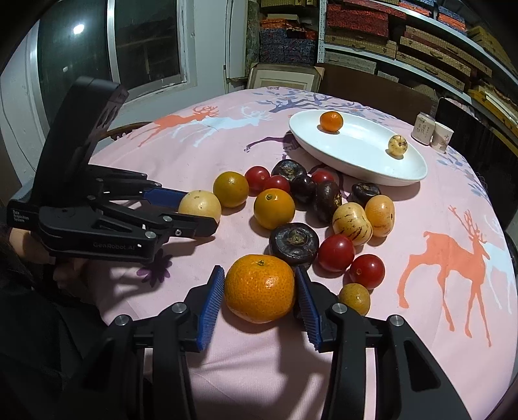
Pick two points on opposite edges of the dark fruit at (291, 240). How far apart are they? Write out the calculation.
True size ≈ 4.1 cm
Endpoints: (272, 230), (316, 255)
Size in the image = √((316 − 272)² + (255 − 230)²) = 51 px
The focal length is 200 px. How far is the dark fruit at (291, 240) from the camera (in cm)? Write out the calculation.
Depth = focal length × true size / size in the image = 200 × 4.1 / 51 = 16.1 cm
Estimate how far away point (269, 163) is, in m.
0.272
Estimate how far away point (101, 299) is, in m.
0.121
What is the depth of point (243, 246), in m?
0.175
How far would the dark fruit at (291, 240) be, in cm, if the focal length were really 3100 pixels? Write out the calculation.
Depth = focal length × true size / size in the image = 3100 × 4.1 / 51 = 249.2 cm
